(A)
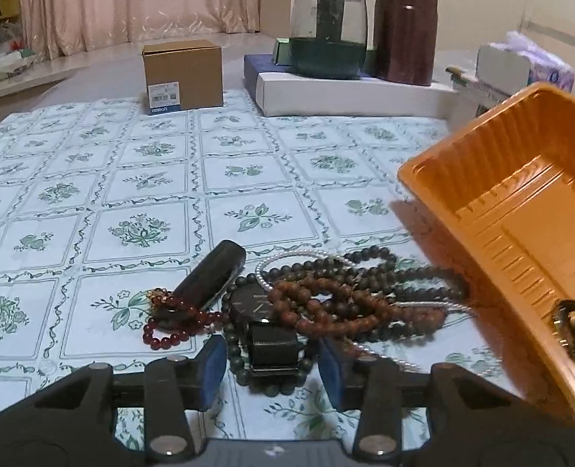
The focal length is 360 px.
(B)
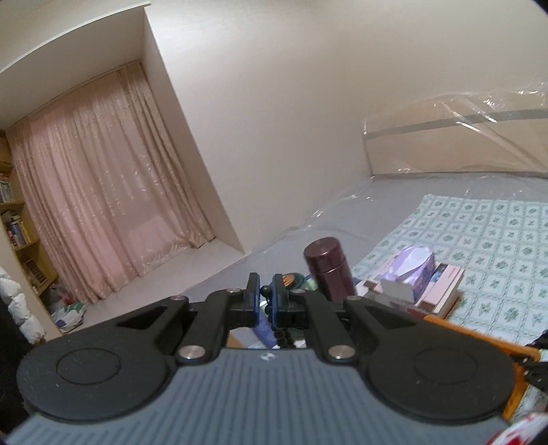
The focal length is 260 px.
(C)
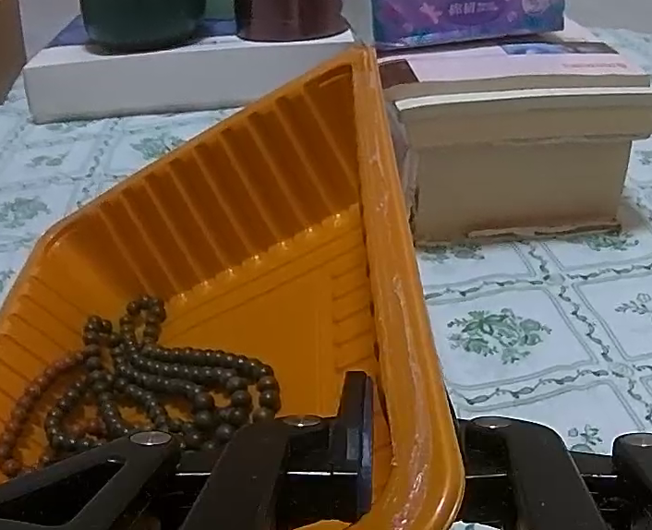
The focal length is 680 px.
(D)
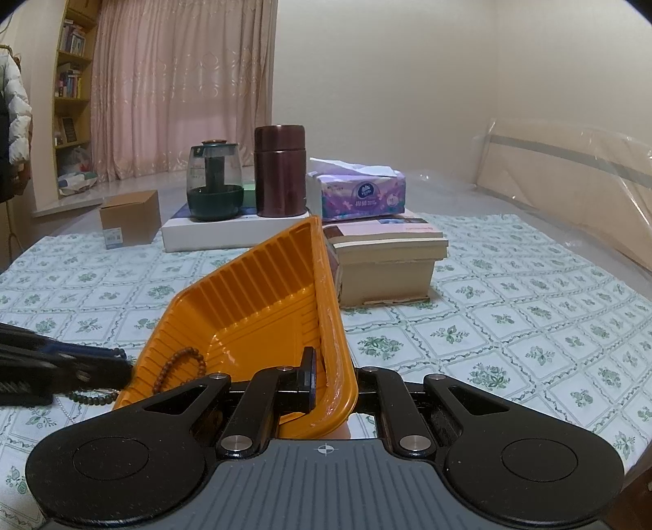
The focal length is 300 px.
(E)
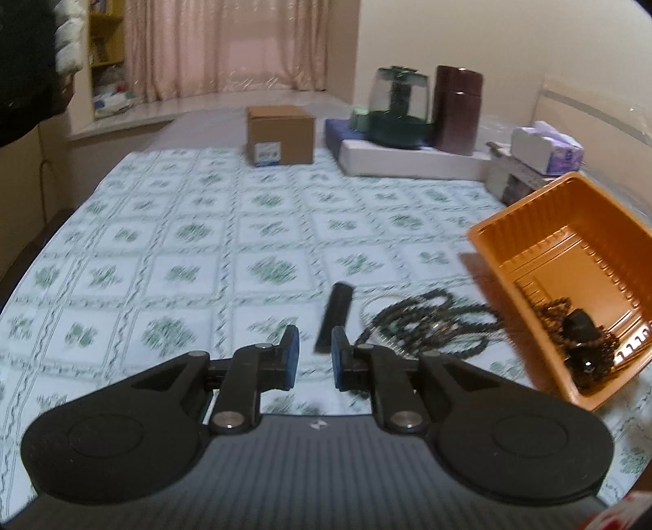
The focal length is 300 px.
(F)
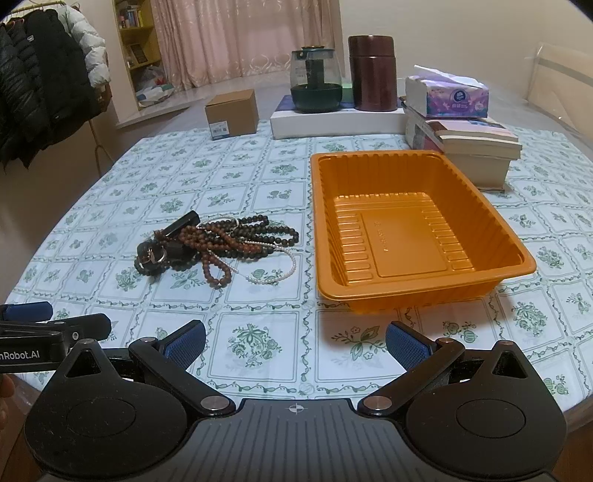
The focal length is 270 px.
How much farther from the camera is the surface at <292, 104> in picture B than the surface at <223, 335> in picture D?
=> 1.254 metres.
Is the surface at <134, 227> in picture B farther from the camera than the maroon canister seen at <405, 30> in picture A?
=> Yes.
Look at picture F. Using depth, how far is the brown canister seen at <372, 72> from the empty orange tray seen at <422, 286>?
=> 0.545 metres.
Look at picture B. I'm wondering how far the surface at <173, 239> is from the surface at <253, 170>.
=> 0.983 metres.
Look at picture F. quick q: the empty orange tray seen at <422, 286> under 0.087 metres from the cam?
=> No.
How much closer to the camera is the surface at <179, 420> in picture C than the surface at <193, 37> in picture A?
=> 1.341 metres.
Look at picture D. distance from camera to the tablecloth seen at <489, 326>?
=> 0.378 metres.
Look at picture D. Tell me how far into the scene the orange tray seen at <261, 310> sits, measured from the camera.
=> 0.313 metres.
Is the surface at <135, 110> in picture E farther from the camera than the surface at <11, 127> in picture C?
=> Yes.
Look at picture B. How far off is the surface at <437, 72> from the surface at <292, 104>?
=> 0.989 metres.
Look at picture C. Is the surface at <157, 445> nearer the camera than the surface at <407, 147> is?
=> Yes.
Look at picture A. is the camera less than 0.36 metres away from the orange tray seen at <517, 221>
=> Yes.
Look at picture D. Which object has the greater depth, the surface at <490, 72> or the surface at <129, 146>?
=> The surface at <129, 146>.
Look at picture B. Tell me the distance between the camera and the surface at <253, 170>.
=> 1.483 metres.
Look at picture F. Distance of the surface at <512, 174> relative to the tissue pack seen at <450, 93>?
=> 0.225 metres.
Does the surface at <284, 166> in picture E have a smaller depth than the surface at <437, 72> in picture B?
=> Yes.
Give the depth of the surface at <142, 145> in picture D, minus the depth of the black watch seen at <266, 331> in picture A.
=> 1.558 metres.
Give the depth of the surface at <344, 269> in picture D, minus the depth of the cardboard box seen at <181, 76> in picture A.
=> -0.097 metres.
